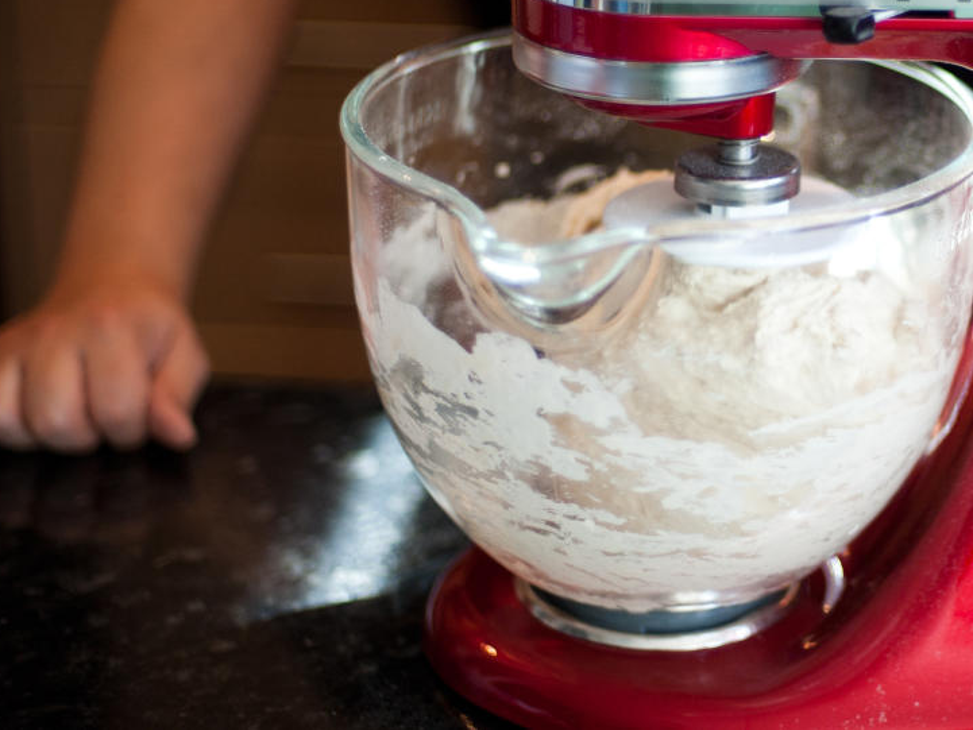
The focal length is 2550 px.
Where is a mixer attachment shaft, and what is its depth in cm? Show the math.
Position in the image: (738, 178)
Edge pixels: (675, 177), (802, 180)
Size in pixels = sqrt((802 - 675)^2 + (180 - 177)^2) = 127 px
True size ≈ 4.5 cm
Depth = focal length * true size / size in pixels = 2550 * 4.5 / 127 = 90.4 cm
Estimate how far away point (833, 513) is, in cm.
89.0
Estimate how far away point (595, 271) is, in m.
0.83
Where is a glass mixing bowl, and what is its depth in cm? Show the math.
Position in the image: (659, 331)
Edge pixels: (358, 300), (961, 346)
Size in pixels = sqrt((961 - 358)^2 + (346 - 300)^2) = 605 px
True size ≈ 20.7 cm
Depth = focal length * true size / size in pixels = 2550 * 20.7 / 605 = 87.2 cm
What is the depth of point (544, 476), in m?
0.87
